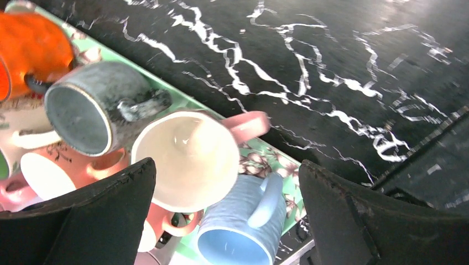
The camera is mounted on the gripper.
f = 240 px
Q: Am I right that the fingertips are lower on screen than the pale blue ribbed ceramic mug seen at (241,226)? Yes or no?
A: No
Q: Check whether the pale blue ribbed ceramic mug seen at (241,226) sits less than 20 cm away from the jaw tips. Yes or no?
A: Yes
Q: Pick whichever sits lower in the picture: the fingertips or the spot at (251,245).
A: The spot at (251,245)
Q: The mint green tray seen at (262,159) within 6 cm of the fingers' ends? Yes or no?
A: No
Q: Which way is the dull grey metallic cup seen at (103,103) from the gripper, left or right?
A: left
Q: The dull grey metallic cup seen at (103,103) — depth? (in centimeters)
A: 21.7
